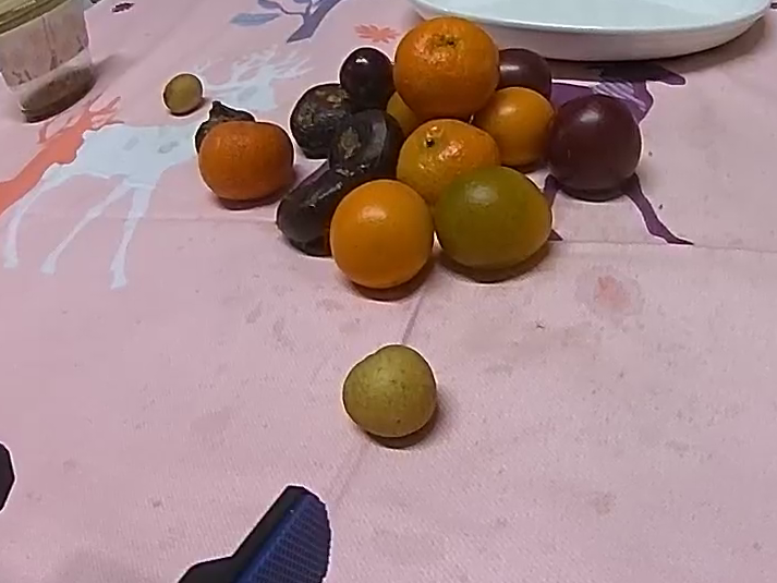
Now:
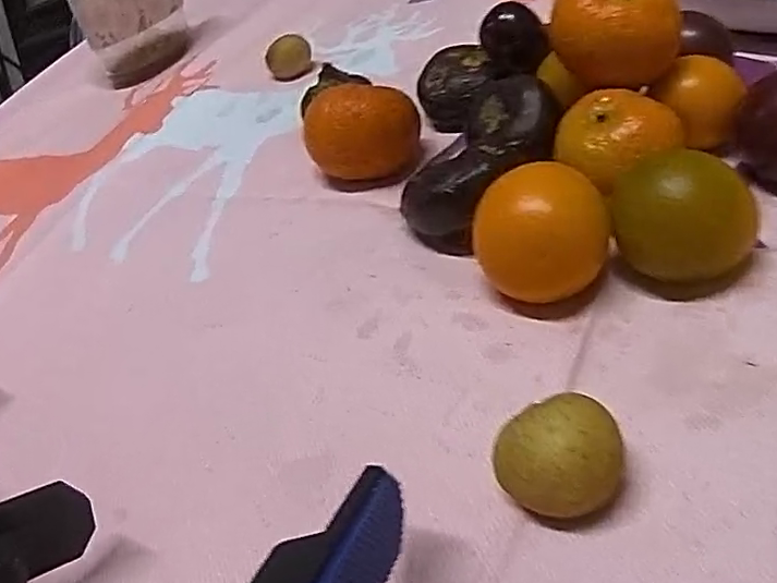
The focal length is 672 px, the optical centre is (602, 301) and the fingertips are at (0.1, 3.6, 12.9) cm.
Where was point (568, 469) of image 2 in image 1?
[393, 397]
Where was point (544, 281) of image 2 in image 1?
[382, 271]
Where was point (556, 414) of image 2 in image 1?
[384, 359]
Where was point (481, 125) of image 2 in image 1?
[340, 152]
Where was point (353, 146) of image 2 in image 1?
[240, 174]
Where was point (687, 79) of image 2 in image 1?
[505, 107]
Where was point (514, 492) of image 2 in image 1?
[358, 419]
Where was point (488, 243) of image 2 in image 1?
[340, 245]
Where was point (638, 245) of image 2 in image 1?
[454, 242]
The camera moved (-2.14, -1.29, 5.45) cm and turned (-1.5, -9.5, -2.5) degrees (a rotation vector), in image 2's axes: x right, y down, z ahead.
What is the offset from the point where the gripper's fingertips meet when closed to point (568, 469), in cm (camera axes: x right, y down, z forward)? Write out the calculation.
Match in image 1: (393, 397)
Lens distortion: small
Without the rotation = (393, 397) rotated by (1.5, 9.5, 2.5) degrees = (507, 369)
Parallax in y = 369 - 469 = -100 px
Pixels from centre = 369 - 301 = 68 px
Depth = (focal length × move down - pixels from centre × move ahead) / parallax = (672 × (-1.29) - 68 × 5.45) / (-100) = (-866.88 - 370.6) / (-100) = -1237.48 / (-100) = 12.4 cm
Right of the camera = (x - centre x) × depth / focal length = (568 - 602) × 12.4 / 672 = -0.6 cm
Down from the camera = (y - centre y) × depth / focal length = (469 - 301) × 12.4 / 672 = 3.1 cm
Offset = (right, down, depth) - fingertips = (-0.6, 3.1, 12.4) - (0.1, 3.6, 12.9) = (-0.7, -0.5, -0.5) cm
Would closing now pinch that exact spot? yes
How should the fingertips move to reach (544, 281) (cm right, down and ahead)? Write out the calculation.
Match in image 1: (382, 271)
Lens distortion: too large to triangulate
Depth by eye ≈ 17.1 cm
Right of the camera = (x - centre x) × depth / focal length = (544 - 602) × 17.1 / 672 = -1.5 cm
Down from the camera = (y - centre y) × depth / focal length = (281 - 301) × 17.1 / 672 = -0.5 cm
Offset = (right, down, depth) - fingertips = (-1.5, -0.5, 17.1) - (0.1, 3.6, 12.9) = (-1.6, -4.1, 4.2) cm
Would closing now pinch that exact spot? no
